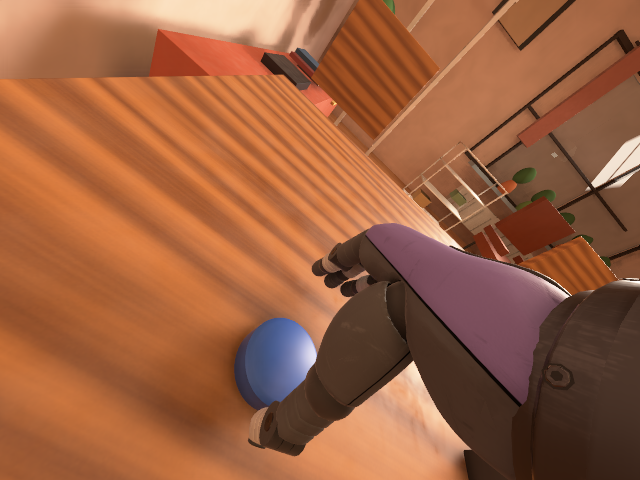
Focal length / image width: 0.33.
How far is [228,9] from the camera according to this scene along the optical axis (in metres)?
1.310

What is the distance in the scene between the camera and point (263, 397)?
14.6 cm

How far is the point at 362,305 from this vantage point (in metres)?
0.082

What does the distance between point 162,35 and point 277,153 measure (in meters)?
0.848

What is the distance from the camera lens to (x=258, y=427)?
0.112 meters

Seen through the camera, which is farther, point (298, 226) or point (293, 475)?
point (298, 226)

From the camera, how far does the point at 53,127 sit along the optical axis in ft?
0.583

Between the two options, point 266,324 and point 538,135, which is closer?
point 266,324

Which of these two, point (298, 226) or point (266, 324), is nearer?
point (266, 324)

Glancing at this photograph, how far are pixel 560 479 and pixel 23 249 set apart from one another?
0.225m

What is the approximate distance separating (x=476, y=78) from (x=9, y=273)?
417.2 cm

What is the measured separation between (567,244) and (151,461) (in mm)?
1751

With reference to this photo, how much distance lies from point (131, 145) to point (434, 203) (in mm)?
4429

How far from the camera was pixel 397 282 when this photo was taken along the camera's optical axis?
0.086 m

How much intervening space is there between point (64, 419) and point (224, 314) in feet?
0.288

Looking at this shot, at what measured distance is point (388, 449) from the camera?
0.201m

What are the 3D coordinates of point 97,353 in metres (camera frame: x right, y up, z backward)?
(-0.120, -0.061, -0.126)

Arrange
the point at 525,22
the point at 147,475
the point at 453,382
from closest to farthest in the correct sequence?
1. the point at 453,382
2. the point at 147,475
3. the point at 525,22

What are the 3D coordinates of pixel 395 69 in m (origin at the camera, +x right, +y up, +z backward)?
(0.312, 0.704, -0.968)

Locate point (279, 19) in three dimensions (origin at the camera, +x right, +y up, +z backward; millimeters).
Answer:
(-311, 1694, -1800)

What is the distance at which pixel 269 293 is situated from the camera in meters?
0.214

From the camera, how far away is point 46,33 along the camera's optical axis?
75.0cm

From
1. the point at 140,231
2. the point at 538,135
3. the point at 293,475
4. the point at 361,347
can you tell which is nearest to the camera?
the point at 361,347
